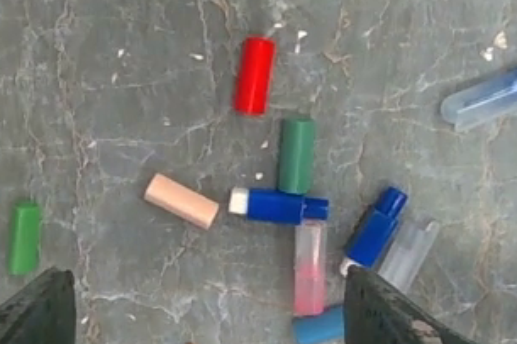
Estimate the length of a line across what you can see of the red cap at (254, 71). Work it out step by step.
Real size ~ 3.1 cm
Edges: (248, 114), (260, 37)
Size in pixels = sqrt((260 - 248)**2 + (114 - 37)**2) = 78 px
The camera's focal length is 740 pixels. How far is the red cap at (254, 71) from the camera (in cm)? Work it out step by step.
Distance = focal length * real size / size in pixels = 740 * 3.1 / 78 = 29.4 cm
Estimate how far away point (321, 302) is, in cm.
30.8
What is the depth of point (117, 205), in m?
0.319
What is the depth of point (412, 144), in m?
0.301
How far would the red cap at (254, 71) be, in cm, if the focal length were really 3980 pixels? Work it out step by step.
Distance = focal length * real size / size in pixels = 3980 * 3.1 / 78 = 158.2 cm
